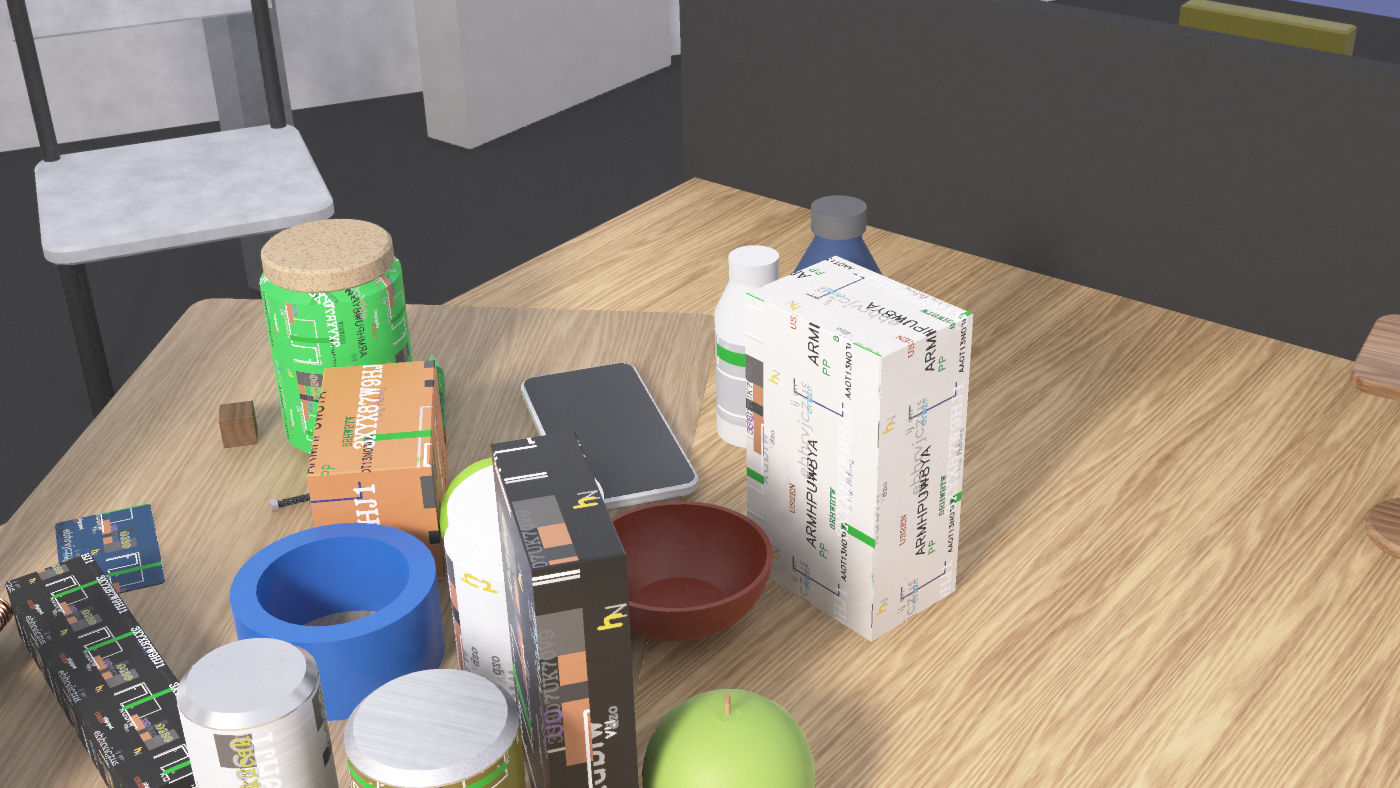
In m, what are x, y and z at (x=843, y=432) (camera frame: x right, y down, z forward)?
(0.070, 0.019, 0.813)

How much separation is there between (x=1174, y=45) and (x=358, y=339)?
1.845 feet

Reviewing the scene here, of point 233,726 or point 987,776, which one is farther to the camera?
point 987,776

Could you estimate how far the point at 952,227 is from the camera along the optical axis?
1.263 meters

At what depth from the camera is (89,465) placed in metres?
1.023

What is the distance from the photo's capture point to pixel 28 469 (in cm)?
281.6

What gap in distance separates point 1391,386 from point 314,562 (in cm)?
56.4

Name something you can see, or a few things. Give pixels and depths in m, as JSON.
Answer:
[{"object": "bowl", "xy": [691, 568], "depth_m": 0.902}, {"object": "block", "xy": [238, 424], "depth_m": 1.031}]

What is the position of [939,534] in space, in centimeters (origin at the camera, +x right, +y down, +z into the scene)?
(12.4, 7.3, 86.1)

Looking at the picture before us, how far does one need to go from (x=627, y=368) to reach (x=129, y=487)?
1.051ft

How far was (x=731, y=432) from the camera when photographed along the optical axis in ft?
3.362

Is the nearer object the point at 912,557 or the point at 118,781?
the point at 118,781

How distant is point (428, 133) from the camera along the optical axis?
4138 mm

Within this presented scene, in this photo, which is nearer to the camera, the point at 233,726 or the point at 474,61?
the point at 233,726

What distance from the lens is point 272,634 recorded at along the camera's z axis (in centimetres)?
79.3

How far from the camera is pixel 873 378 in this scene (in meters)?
0.782

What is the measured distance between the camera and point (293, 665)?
0.636 metres

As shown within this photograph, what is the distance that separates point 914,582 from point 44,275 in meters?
3.044
